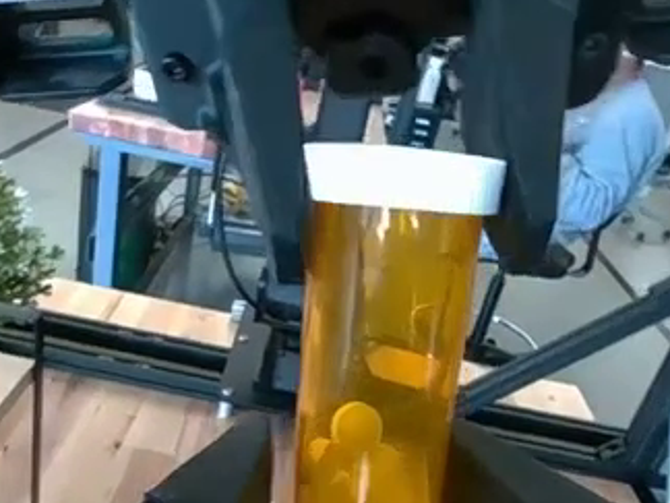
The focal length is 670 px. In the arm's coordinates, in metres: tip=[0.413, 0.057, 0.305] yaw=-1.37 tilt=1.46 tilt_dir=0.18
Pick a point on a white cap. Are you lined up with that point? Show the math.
White cap: at (404, 179)
Where the gripper would land if lowered vertically: (366, 449)
Error right in the picture ≈ -0.004 m
Error up in the picture ≈ 0.006 m
Picture right, in the arm's axes = (cos(yaw), sin(yaw)) = (cos(-1.37), sin(-1.37)) = (0.199, -0.980)
Picture up, in the arm's axes = (-sin(yaw), cos(yaw)) = (0.980, 0.199)
Move = error right * picture right + error up * picture up = -0.004 * (0.199, -0.980) + 0.006 * (0.980, 0.199) = (0.005, 0.005) m
Target = tip + move = (0.413, 0.057) + (0.005, 0.005) = (0.418, 0.062) m
Length of the move = sqrt(0.005^2 + 0.005^2) = 0.007 m
Lined up (within 0.02 m)? 0.007 < 0.02, so yes
